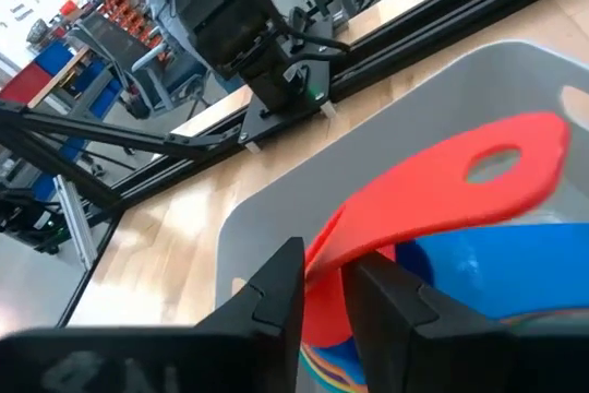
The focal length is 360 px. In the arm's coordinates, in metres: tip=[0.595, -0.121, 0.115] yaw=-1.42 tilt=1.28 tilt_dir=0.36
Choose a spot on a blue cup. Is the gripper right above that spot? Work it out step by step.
Blue cup: pixel (533, 268)
Spot straight below the gripper: (325, 255)
Offset right in the image ≈ 0.052 m
Offset up in the image ≈ 0.005 m, ignoring height (the point only appears below the landing spot because of the viewpoint)
Image right, in the arm's axes = (cos(yaw), sin(yaw)) = (cos(-1.42), sin(-1.42)) = (0.150, -0.989)
Image up, in the arm's axes = (-sin(yaw), cos(yaw)) = (0.989, 0.150)
Move = offset right × image right + offset up × image up = 0.052 × (0.150, -0.989) + 0.005 × (0.989, 0.150) = (0.013, -0.051) m
Target = tip + move = (0.595, -0.121) + (0.013, -0.051) = (0.608, -0.172) m
Length of the move = √(0.013² + (-0.051)²) = 0.053 m
Lined up (within 0.02 m)? 0.053 ≥ 0.02, so no
